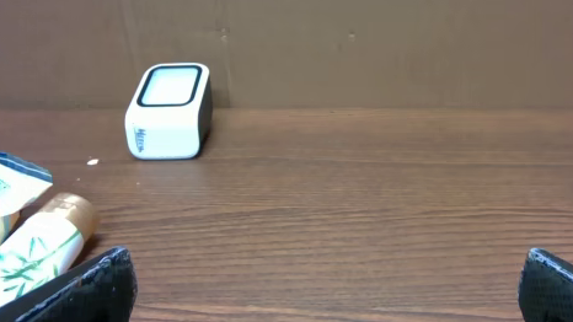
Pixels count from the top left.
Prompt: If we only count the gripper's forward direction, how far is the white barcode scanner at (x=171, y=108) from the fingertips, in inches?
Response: Approximately 14.9 inches.

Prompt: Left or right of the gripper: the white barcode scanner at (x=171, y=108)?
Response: My answer: left.

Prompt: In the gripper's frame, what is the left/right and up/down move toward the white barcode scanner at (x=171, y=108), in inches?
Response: Move the gripper 7.5 inches to the left and 4.5 inches down.

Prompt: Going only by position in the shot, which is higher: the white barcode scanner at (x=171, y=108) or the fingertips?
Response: In the shot, the white barcode scanner at (x=171, y=108) appears higher than the fingertips.

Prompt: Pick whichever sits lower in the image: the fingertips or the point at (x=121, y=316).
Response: In the image, the point at (x=121, y=316) appears lower than the fingertips.

